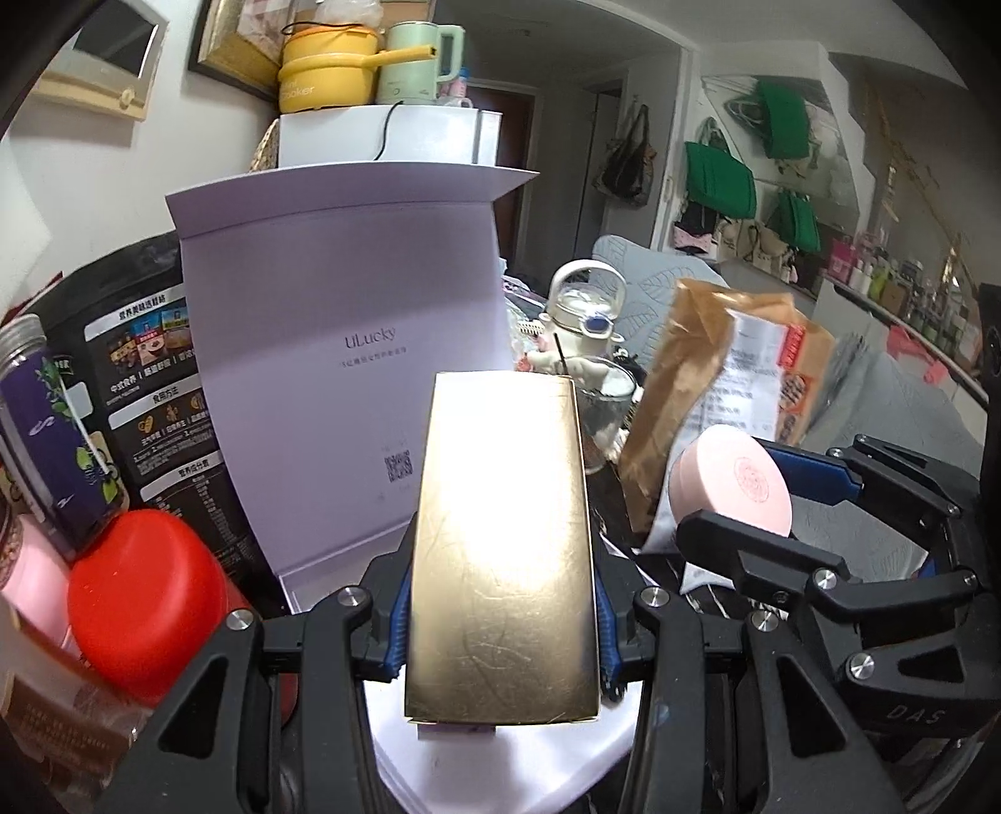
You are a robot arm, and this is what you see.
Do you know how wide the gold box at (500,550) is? roughly 4.4 cm
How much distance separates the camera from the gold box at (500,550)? roughly 9.1 cm
